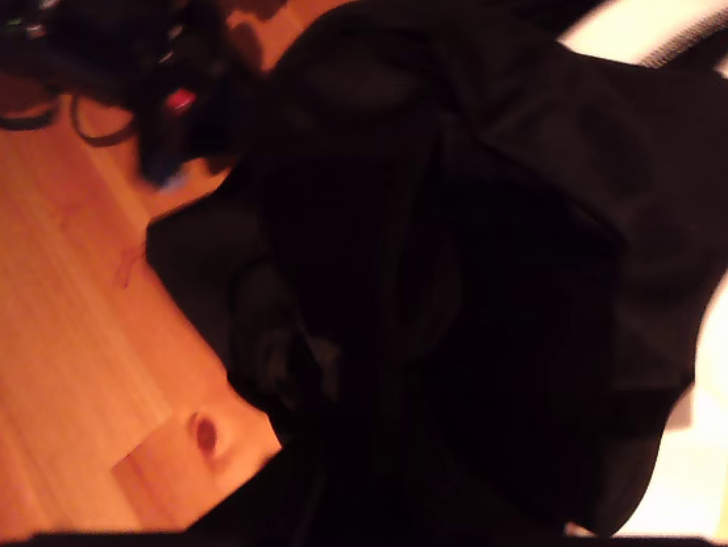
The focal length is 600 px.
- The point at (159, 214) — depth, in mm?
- It's about 341 mm away.
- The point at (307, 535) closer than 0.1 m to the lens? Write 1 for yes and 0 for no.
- 1
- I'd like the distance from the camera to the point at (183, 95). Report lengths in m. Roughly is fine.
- Depth: 0.26 m.
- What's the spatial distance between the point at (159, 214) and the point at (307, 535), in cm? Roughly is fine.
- I get 29 cm.
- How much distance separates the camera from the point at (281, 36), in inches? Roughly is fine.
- Roughly 14 in.
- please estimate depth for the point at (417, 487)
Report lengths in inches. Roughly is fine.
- Close to 4 in.
